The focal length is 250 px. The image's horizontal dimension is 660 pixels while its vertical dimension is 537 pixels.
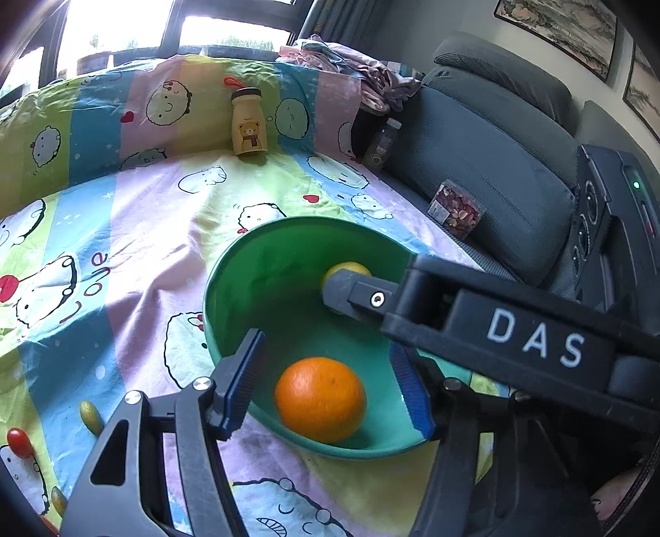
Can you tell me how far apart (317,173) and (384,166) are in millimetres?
275

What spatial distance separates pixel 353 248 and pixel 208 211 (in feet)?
0.600

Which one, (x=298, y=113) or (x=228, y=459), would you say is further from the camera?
(x=298, y=113)

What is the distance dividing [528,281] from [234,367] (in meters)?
0.724

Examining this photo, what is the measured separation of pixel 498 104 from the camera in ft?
1.815

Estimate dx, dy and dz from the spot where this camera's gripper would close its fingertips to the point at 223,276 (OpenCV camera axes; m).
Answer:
(-0.074, -0.030, 0.034)

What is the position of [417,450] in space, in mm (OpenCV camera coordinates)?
(74, 155, 167)

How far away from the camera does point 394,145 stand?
0.646 m

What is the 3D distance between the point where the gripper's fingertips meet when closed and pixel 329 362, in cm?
4.3

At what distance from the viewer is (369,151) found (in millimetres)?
646

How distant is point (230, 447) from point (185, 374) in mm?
58

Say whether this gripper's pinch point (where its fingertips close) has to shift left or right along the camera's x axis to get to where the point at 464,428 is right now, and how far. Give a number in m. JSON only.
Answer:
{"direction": "right", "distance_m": 0.037}

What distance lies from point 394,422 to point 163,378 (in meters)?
0.180

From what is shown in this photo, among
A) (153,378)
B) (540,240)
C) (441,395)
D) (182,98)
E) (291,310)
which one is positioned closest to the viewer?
(441,395)

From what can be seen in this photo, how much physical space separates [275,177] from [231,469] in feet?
1.348

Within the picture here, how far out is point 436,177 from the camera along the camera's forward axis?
59.7 centimetres

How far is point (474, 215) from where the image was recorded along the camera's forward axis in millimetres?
504

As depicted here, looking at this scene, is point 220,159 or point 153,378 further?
point 220,159

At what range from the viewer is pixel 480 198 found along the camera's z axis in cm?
54.2

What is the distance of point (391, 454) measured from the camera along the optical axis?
0.099 metres

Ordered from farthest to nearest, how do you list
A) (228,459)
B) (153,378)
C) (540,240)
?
1. (540,240)
2. (153,378)
3. (228,459)

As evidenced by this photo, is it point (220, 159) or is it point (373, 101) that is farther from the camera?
point (373, 101)

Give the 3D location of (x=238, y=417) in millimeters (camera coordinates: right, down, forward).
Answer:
(-30, 48, 68)

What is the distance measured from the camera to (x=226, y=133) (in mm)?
425

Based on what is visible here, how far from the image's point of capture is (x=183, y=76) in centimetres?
30.9

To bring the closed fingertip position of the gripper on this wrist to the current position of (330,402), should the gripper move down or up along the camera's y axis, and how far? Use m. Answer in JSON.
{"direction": "down", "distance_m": 0.044}

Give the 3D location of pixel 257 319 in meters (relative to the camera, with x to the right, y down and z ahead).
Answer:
(-0.065, 0.043, 0.217)
